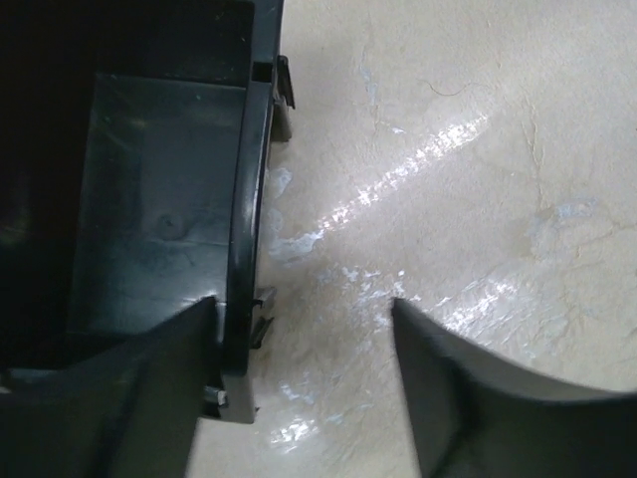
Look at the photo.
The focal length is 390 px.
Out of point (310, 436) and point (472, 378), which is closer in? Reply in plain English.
Between point (472, 378) and point (310, 436), the nearer to the camera turns out to be point (472, 378).

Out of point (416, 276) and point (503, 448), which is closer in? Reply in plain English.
Between point (503, 448) and point (416, 276), the nearer to the camera turns out to be point (503, 448).

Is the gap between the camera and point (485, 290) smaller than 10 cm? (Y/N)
N

